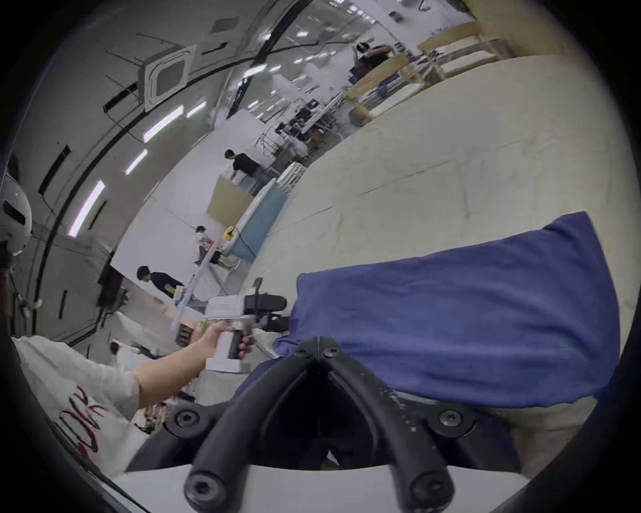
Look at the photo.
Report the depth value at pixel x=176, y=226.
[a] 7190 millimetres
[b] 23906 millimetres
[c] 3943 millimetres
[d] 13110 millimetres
[c] 3943 millimetres
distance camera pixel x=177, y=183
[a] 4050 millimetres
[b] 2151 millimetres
[a] 4050 millimetres
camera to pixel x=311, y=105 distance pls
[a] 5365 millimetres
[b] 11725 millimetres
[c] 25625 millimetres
[a] 5365 millimetres
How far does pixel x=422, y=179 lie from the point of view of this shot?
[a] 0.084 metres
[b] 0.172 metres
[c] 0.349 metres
[c] 0.349 metres
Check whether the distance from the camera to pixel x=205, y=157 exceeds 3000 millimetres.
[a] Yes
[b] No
[a] Yes
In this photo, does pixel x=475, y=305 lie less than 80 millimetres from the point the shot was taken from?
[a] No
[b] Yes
[a] No
